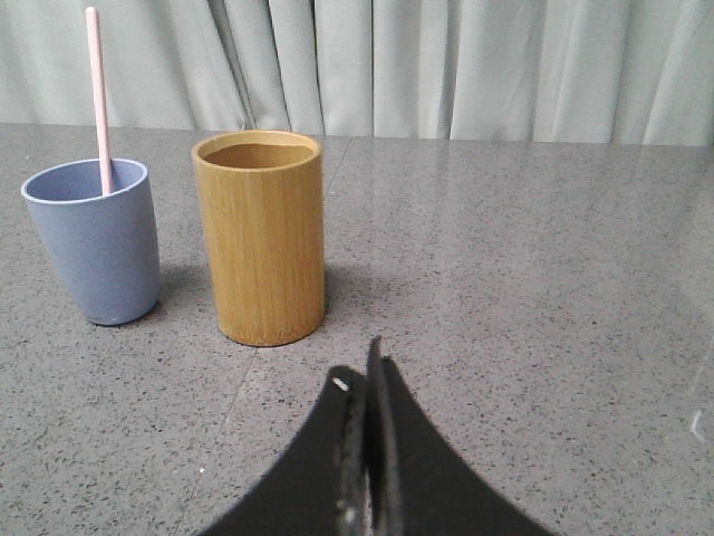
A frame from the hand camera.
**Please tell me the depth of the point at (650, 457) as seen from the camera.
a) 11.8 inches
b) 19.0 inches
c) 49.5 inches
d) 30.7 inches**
a)

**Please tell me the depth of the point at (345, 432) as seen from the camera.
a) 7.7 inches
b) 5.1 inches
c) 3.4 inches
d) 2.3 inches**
c)

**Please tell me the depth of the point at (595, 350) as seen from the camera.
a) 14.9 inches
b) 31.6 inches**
a)

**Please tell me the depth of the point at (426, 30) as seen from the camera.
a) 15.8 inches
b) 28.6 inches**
b)

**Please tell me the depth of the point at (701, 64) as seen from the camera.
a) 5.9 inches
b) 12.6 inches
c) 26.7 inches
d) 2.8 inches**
c)

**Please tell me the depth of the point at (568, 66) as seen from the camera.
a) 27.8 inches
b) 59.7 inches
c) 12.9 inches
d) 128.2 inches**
a)

